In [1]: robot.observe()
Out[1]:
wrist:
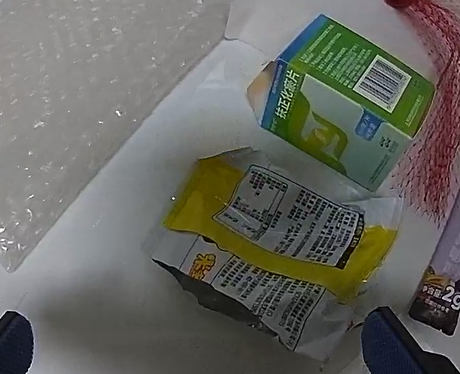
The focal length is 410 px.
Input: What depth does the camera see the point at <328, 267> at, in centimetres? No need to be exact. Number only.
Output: 17
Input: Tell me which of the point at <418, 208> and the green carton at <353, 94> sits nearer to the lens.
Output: green carton at <353, 94>
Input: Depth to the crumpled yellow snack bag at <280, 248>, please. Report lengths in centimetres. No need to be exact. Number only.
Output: 18
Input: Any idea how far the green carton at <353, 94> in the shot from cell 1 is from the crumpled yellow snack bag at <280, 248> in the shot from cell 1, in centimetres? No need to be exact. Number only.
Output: 8
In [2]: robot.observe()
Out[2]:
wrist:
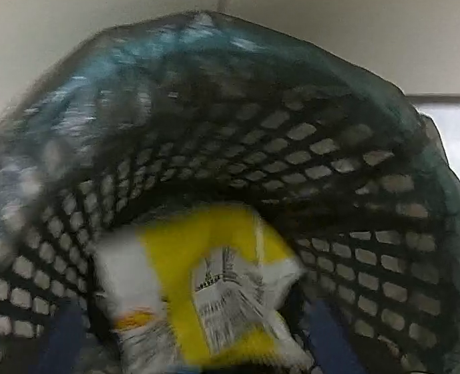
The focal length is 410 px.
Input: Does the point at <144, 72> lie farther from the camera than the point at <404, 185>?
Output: No
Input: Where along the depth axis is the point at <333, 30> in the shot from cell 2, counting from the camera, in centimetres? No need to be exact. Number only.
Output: 25
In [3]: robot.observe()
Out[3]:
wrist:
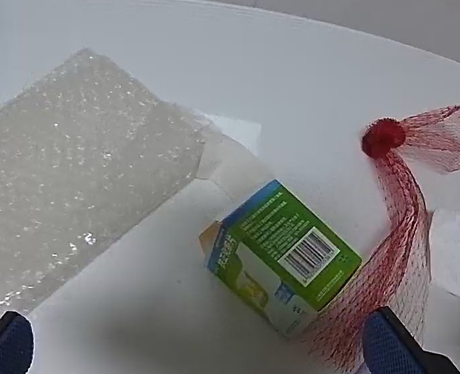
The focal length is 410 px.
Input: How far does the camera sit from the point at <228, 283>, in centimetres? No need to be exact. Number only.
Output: 26
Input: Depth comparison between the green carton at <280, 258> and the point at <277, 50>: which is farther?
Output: point at <277, 50>
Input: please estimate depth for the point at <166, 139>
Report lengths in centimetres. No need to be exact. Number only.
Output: 32
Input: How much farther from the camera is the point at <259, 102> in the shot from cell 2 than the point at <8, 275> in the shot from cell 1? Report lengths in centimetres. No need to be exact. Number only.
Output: 5
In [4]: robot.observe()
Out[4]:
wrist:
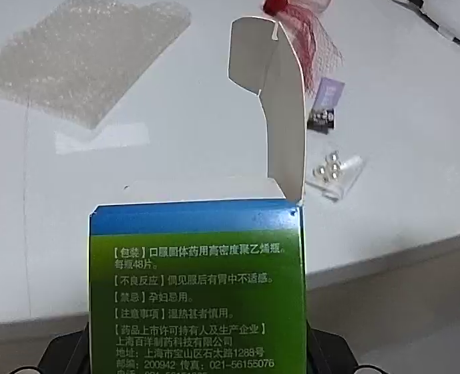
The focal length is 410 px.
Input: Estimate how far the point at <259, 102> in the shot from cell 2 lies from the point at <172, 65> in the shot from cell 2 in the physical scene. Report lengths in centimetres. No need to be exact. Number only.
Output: 7
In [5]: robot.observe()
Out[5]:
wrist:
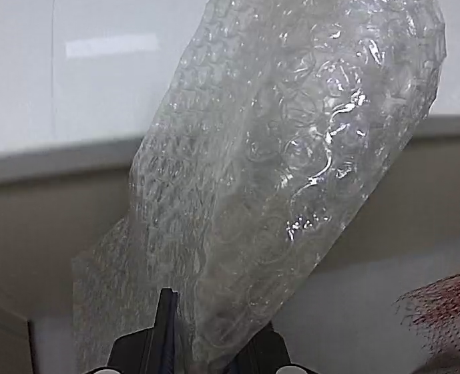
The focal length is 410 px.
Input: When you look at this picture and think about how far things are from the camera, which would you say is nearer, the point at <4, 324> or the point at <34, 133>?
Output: point at <34, 133>
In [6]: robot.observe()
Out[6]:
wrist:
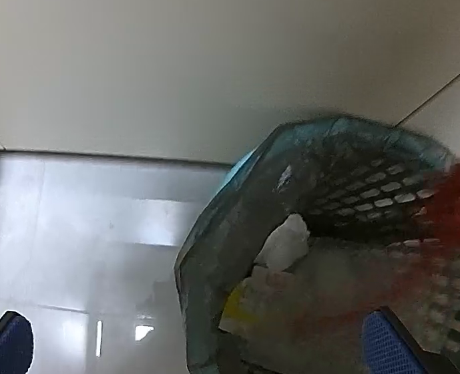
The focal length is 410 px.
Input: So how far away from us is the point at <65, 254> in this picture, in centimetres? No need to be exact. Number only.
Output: 51
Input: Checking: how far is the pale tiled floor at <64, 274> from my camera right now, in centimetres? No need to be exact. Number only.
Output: 50
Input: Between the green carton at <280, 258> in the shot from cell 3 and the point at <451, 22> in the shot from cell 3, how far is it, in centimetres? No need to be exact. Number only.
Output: 37
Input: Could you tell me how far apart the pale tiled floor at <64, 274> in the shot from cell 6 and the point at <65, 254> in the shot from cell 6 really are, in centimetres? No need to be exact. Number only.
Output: 3
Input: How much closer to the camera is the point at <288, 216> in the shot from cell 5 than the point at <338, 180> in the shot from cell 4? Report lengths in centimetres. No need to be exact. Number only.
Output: 27
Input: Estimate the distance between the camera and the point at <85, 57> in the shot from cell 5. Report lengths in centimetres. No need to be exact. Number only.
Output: 31
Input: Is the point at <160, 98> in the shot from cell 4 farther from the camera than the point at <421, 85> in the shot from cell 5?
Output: Yes
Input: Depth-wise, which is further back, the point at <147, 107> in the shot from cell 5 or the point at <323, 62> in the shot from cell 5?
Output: point at <147, 107> in the shot from cell 5
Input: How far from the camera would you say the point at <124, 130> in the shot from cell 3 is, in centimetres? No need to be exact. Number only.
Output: 32
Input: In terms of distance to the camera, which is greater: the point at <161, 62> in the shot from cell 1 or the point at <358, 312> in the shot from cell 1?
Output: point at <161, 62> in the shot from cell 1
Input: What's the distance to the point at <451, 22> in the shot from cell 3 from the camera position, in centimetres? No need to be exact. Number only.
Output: 40
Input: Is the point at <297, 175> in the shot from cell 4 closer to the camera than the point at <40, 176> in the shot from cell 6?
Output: Yes
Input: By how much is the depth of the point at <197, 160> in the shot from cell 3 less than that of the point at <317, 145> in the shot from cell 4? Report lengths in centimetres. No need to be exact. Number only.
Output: 7
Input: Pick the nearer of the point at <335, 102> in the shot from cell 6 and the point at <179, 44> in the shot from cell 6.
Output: point at <179, 44> in the shot from cell 6
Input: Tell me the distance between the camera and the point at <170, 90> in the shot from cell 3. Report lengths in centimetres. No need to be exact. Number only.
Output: 35
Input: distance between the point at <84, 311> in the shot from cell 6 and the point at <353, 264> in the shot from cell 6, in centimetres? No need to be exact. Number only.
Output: 35
